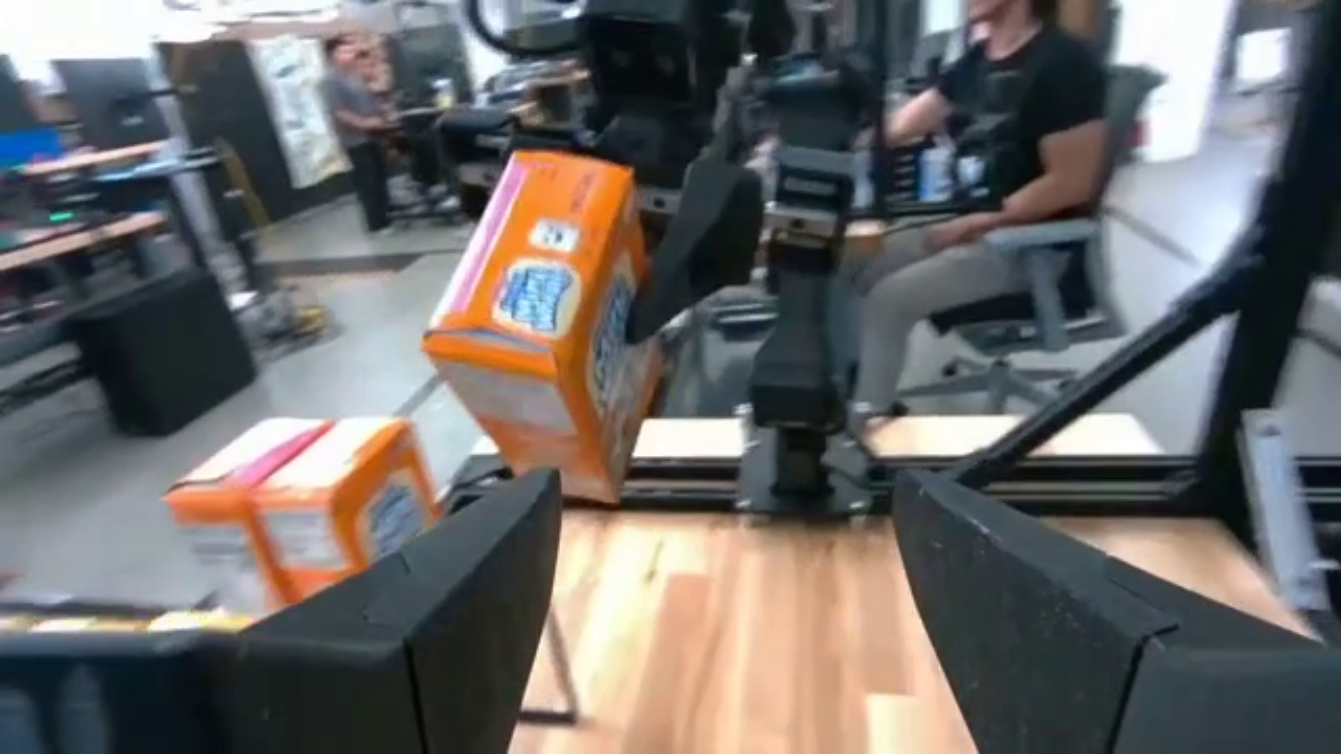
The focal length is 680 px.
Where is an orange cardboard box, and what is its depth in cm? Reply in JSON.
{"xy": [206, 499], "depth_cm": 31.1}
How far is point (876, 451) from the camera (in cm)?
73.9
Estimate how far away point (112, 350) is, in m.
2.805
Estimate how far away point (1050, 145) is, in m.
1.453
